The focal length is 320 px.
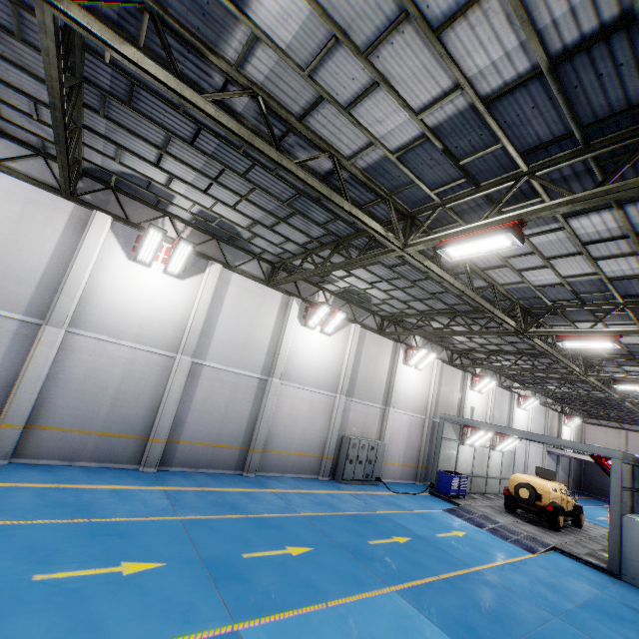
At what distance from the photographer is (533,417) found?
3105 centimetres

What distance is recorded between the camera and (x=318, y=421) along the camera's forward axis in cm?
1580

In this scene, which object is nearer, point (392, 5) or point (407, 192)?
point (392, 5)

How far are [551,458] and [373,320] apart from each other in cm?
2946

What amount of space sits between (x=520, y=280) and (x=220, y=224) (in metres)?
10.9

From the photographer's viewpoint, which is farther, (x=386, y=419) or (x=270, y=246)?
(x=386, y=419)

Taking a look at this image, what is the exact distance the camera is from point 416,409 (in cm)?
2044

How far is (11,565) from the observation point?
17.7 ft

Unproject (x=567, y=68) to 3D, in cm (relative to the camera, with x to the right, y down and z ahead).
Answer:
(355, -359, 457)

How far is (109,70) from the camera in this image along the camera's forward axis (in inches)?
255

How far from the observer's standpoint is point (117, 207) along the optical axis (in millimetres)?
11148

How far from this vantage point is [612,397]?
803 inches

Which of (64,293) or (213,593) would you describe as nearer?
(213,593)

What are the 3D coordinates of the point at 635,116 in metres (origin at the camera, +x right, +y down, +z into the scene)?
(4.92, -3.16, 4.98)

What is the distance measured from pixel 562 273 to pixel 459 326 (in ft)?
25.9

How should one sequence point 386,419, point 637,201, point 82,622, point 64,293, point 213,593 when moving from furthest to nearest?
point 386,419 > point 64,293 > point 637,201 > point 213,593 > point 82,622

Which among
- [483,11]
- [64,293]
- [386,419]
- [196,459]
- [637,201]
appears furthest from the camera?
[386,419]

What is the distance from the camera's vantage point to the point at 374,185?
7812mm

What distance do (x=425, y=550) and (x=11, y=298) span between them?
1483cm

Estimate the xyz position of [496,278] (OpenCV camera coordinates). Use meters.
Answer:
(6.16, -1.44, 11.11)

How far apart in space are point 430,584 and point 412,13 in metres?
11.6

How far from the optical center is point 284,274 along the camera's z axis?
15.1m

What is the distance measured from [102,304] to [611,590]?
19451mm
